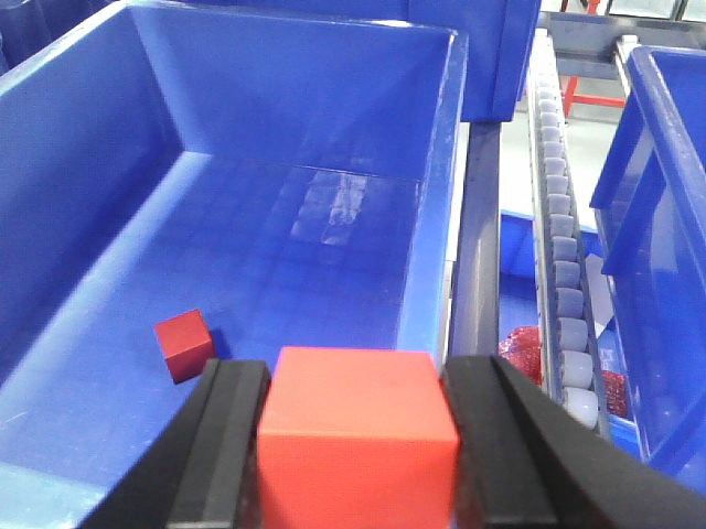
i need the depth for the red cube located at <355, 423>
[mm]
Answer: 89
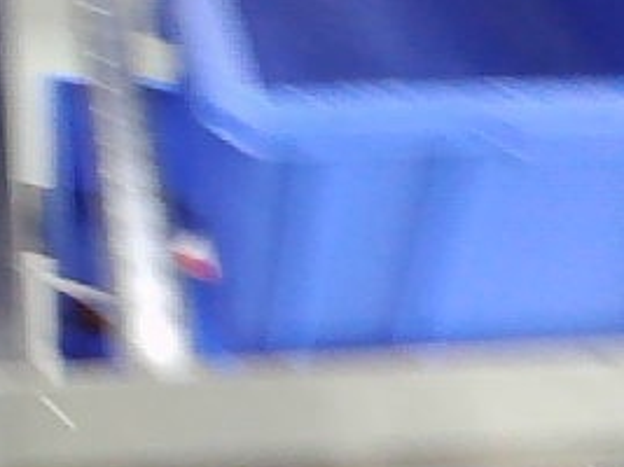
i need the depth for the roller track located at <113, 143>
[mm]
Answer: 672
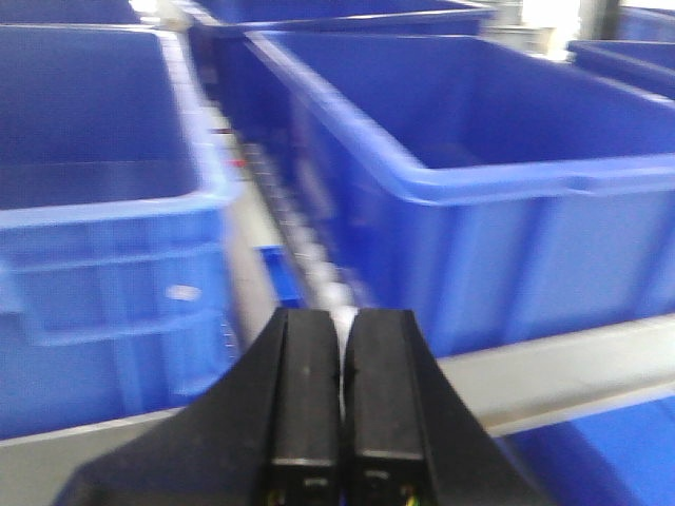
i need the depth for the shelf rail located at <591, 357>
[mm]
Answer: 451
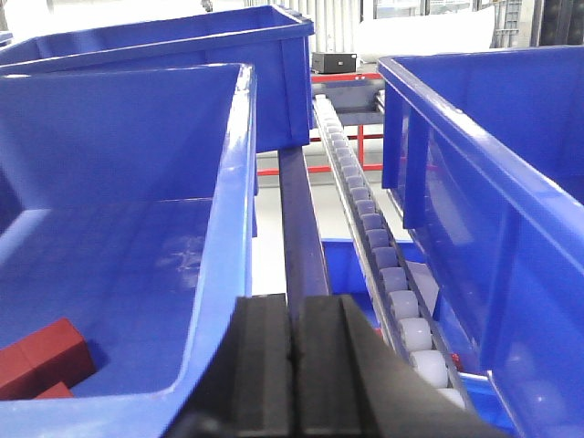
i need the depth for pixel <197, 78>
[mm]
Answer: 523
